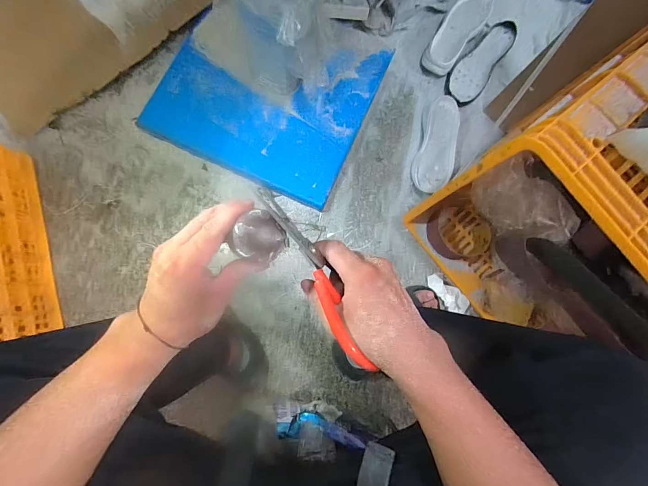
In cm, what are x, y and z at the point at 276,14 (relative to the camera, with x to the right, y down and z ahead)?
(-8.1, -38.8, 53.4)

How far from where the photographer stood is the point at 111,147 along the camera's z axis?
786mm

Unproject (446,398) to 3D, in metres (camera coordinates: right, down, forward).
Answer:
(0.099, 0.126, 0.254)

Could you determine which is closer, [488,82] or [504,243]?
[504,243]

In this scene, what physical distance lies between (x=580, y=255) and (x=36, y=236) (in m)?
1.299

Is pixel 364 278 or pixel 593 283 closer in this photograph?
pixel 364 278

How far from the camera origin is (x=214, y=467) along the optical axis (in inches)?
15.22

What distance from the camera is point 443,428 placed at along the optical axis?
10.06 inches

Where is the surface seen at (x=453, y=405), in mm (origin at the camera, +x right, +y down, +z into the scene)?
(105, 131, 254)

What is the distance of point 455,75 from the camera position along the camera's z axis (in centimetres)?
87.1

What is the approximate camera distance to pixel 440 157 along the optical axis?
0.832 meters

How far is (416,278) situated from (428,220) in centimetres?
14.9

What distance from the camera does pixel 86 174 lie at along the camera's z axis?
76.9 cm

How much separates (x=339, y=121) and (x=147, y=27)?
22.01 inches

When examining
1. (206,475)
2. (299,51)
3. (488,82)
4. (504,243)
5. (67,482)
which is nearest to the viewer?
(67,482)

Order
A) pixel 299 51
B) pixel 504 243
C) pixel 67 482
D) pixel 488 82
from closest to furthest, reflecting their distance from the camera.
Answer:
pixel 67 482, pixel 299 51, pixel 504 243, pixel 488 82

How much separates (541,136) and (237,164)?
0.617m

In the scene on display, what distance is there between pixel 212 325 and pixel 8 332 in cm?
58.5

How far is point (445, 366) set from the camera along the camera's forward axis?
0.869 ft

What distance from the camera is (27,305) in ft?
2.277

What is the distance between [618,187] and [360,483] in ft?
1.473

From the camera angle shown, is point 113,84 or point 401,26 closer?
point 113,84

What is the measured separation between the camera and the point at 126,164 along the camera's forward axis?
785mm
